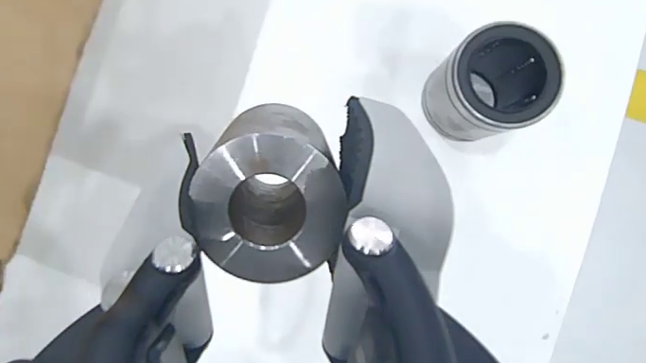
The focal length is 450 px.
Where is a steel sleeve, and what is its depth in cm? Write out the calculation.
Pixel: (270, 209)
Opposite edges: (195, 222), (336, 169)
Apparent span = √((336 - 195)² + (222 - 169)²) = 151 px
Physical span ≈ 3.3 cm
Distance from the camera = focal length · physical span / apparent span = 450 · 3.3 / 151 = 9.8 cm
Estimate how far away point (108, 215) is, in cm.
29.9
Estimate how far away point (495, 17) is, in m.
0.275
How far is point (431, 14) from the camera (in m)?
0.282
